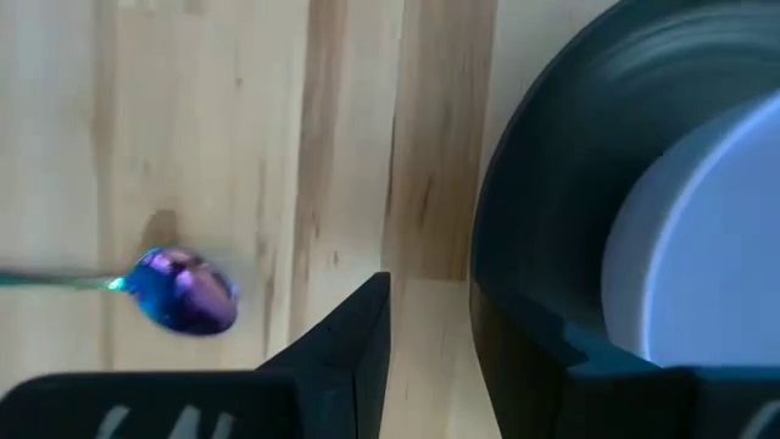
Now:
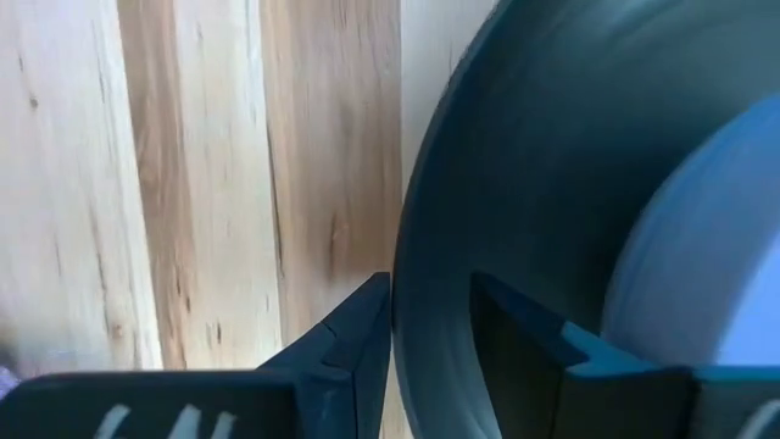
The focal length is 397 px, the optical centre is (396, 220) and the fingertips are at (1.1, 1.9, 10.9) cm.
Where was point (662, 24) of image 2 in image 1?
[669, 68]
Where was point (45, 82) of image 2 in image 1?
[251, 71]
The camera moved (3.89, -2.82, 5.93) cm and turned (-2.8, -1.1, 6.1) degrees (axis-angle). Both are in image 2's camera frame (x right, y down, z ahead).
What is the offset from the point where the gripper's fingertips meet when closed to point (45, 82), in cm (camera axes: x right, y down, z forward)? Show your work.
Same point in image 1: (251, 71)
Lens distortion: small
With the camera's turn undone = (251, 71) rotated by (2.8, 1.1, -6.1) degrees = (241, 66)
Disparity in x = 241 − 45 = 196 px
Pixels from centre = 241 − 396 = -155 px
Depth = (focal length × move right − pixels from centre × move ahead) / disparity = (397 × 3.89 − (-155) × 5.93) / 196 = (1544.33 − (-919.15)) / 196 = 2463.48 / 196 = 12.6 cm
Right of the camera ≈ -11.3 cm
Down from the camera ≈ -4.4 cm
From the fingertips = (right, down, depth) − fingertips = (-11.3, -4.4, 12.6) − (1.1, 1.9, 10.9) = (-12.4, -6.3, 1.7) cm
Would the fingertips close on that exact spot? no
